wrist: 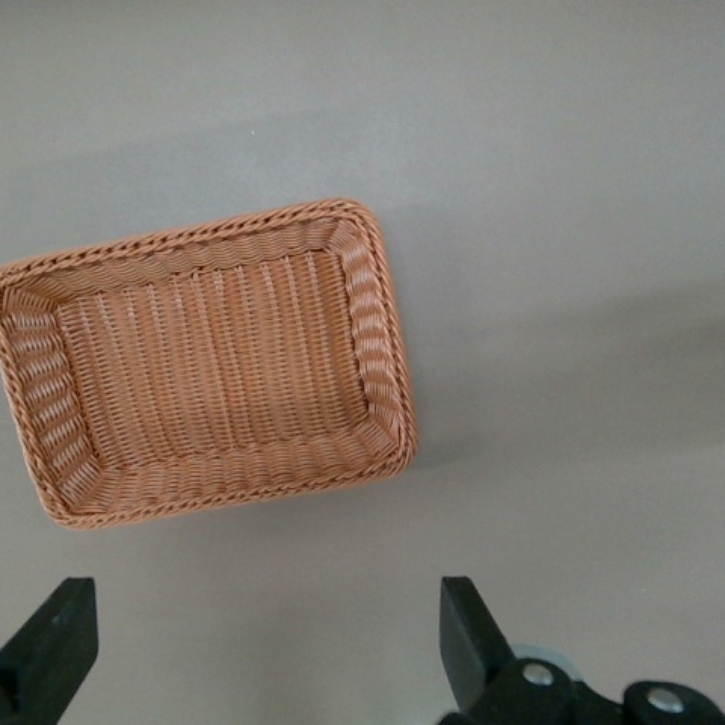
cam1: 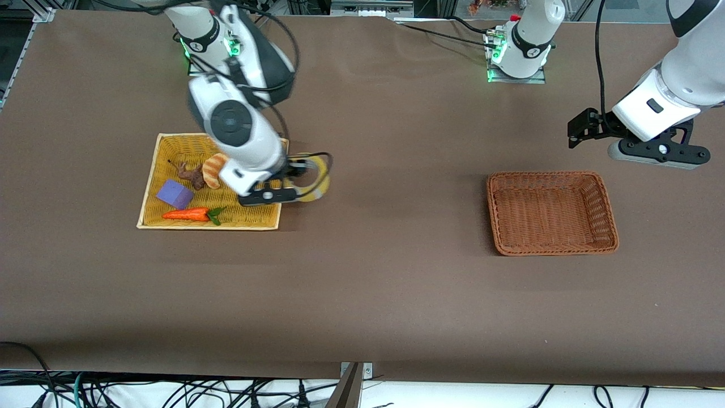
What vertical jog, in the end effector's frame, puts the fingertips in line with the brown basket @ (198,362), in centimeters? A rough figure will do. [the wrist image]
3 centimeters up.

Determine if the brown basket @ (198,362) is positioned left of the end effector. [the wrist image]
Yes.

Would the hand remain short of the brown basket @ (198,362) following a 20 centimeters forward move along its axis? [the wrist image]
Yes.

